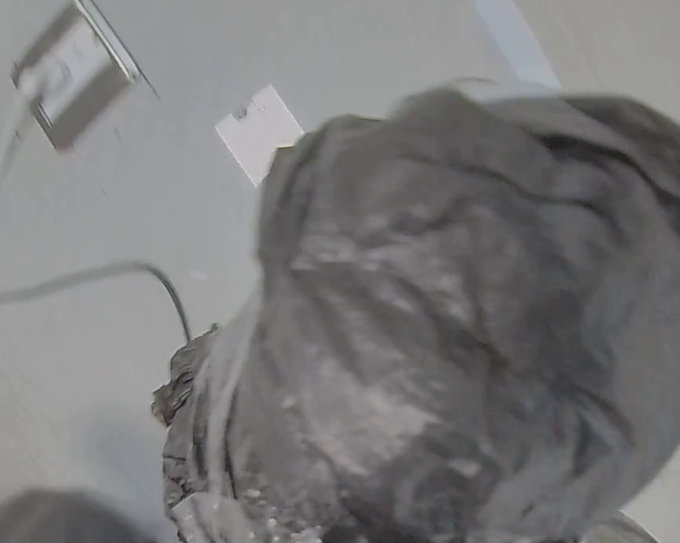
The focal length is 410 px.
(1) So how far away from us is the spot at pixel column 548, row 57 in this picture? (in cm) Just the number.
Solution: 30.4
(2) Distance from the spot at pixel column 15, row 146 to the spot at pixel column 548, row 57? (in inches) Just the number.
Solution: 19.9
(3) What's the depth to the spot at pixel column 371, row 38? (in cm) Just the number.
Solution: 31.8
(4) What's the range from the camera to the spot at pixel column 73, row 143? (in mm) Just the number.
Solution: 357
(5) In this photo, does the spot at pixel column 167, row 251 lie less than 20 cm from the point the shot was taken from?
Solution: nope
